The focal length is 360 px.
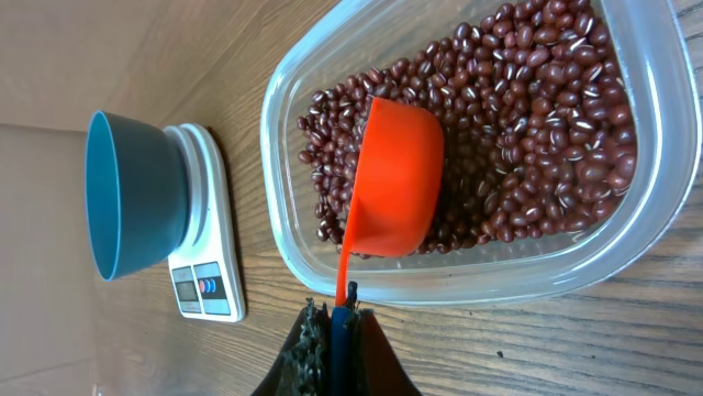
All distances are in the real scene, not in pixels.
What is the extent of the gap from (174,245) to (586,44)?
0.361 m

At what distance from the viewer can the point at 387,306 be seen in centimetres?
22.7

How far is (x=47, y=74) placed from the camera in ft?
2.178

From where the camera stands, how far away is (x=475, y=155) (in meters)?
0.157

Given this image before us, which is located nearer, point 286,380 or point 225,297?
point 286,380

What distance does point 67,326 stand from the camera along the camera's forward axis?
3.060 feet

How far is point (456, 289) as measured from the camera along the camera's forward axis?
0.114m

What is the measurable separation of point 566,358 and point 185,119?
1.527 ft

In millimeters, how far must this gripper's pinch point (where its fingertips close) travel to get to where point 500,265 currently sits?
49

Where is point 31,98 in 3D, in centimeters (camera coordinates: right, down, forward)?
(-66.9, -20.7, 74.4)

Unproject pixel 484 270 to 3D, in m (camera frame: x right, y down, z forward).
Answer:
(0.042, 0.023, 0.110)

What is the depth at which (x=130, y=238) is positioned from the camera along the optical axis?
30.3 centimetres

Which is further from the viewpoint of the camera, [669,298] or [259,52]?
[259,52]

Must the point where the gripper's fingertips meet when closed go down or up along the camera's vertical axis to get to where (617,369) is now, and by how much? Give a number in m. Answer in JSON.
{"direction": "down", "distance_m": 0.034}

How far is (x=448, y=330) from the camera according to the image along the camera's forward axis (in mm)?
195

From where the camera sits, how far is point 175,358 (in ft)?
1.679

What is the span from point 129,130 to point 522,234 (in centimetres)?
32.6

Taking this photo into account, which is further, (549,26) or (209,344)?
(209,344)

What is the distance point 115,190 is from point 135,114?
269 mm

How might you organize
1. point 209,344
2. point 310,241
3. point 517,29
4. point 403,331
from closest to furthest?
point 517,29
point 310,241
point 403,331
point 209,344

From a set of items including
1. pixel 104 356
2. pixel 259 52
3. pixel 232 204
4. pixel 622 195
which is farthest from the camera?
pixel 104 356

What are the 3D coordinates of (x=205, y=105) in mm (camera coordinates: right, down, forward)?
(-166, -107, 414)

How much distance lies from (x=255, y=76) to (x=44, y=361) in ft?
3.377

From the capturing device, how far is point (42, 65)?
2.081 feet

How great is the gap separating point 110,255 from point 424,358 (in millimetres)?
358

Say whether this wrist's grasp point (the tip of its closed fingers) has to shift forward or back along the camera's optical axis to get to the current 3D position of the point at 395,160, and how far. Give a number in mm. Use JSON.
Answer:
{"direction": "forward", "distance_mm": 28}

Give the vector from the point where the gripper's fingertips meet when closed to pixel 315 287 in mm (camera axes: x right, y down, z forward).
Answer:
(-14, 6, 64)
